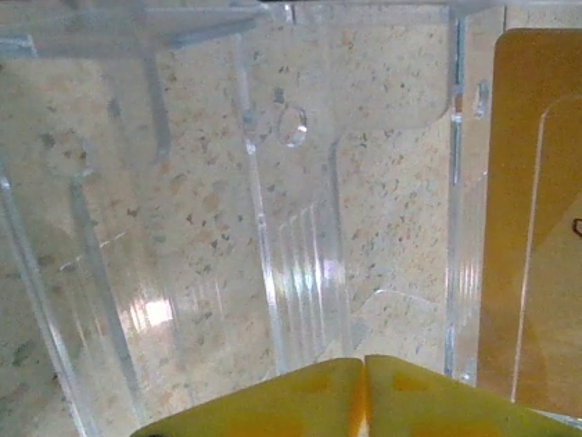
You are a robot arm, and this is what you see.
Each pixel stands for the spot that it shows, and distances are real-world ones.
* **Euclidean distance the point at x=336, y=278 to the point at x=216, y=121:** 6.6 centimetres
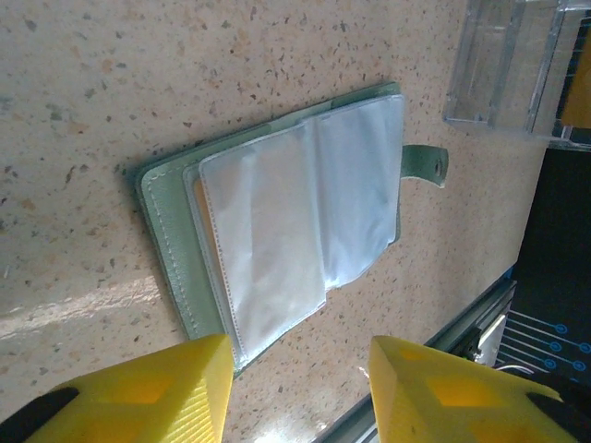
* **Euclidean distance the point at x=295, y=286 to the point at x=307, y=328:** 5.0 centimetres
